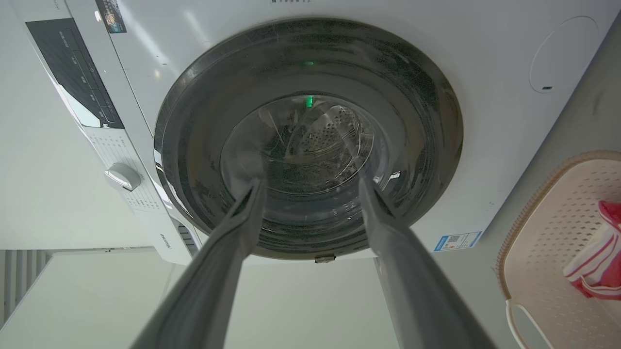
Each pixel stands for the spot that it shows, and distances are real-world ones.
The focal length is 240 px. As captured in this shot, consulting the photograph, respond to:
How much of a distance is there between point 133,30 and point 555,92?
669mm

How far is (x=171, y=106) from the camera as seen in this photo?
0.321 metres

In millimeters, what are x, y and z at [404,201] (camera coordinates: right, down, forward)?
(183, 58, 454)

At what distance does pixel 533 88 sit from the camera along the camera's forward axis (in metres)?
0.388

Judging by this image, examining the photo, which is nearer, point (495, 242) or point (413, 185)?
point (413, 185)

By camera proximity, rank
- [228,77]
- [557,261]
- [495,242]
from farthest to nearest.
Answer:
[495,242] > [557,261] > [228,77]

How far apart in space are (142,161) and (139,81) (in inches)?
6.01

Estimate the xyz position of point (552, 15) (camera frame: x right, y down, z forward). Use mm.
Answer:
(353, -224, 324)

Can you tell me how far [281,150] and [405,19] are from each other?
0.282 m

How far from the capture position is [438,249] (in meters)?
0.629

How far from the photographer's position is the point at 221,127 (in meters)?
0.349

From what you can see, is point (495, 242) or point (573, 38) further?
point (495, 242)

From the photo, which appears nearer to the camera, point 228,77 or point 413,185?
point 228,77

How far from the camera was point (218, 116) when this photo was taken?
13.14 inches

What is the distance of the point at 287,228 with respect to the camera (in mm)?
543

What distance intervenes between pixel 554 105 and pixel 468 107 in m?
0.177

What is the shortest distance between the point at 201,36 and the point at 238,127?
12.5 centimetres

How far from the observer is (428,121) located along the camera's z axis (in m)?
0.356

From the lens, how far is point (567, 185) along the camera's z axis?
1.074 feet

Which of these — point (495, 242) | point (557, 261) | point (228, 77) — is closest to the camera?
point (228, 77)

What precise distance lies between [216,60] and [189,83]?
0.156ft

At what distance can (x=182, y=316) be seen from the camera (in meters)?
0.061

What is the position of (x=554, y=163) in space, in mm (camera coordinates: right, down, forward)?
(481, -15, 448)
